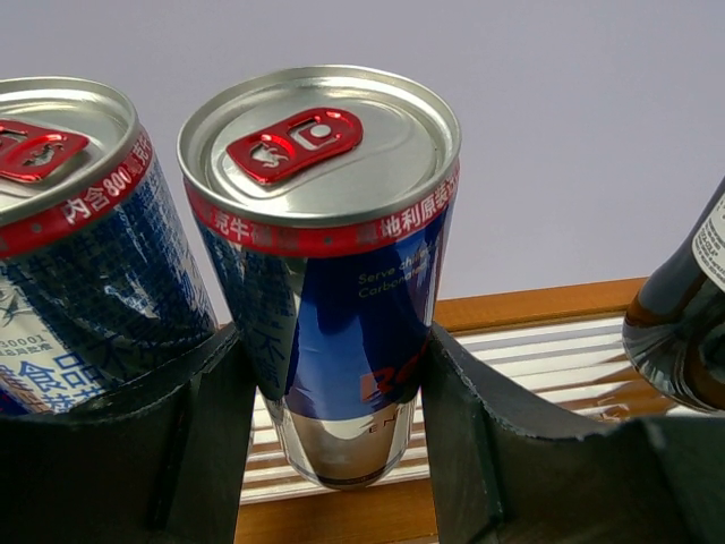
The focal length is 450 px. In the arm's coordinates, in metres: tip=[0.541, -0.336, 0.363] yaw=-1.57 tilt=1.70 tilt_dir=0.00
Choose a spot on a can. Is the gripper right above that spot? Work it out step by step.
Can: at (321, 169)
Going straight down, the gripper lands at: (343, 327)
Error right in the image ≈ -0.004 m
Error up in the image ≈ -0.023 m, ignoring height (the point only appears above the landing spot because of the viewpoint)
Image right, in the arm's axes = (cos(yaw), sin(yaw)) = (cos(-1.57), sin(-1.57)) = (0.001, -1.000)
Image up, in the arm's axes = (-sin(yaw), cos(yaw)) = (1.000, 0.001)
Move = error right · image right + error up · image up = -0.004 · (0.001, -1.000) + (-0.023) · (1.000, 0.001) = (-0.023, 0.004) m
Target = tip + move = (0.541, -0.336) + (-0.023, 0.004) = (0.518, -0.332) m
Length of the move = √((-0.023)² + 0.004²) = 0.023 m
Lined up (within 0.02 m)? 0.023 ≥ 0.02, so no
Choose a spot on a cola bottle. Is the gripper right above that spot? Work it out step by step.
Cola bottle: at (673, 331)
Going straight down, the gripper lands at: (343, 327)
Error right in the image ≈ 0.132 m
Error up in the image ≈ 0.017 m
Image right, in the arm's axes = (cos(yaw), sin(yaw)) = (cos(-1.57), sin(-1.57)) = (0.001, -1.000)
Image up, in the arm's axes = (-sin(yaw), cos(yaw)) = (1.000, 0.001)
Move = error right · image right + error up · image up = 0.132 · (0.001, -1.000) + 0.017 · (1.000, 0.001) = (0.017, -0.132) m
Target = tip + move = (0.541, -0.336) + (0.017, -0.132) = (0.558, -0.468) m
Length of the move = √(0.017² + (-0.132)²) = 0.133 m
Lined up (within 0.02 m)? 0.133 ≥ 0.02, so no
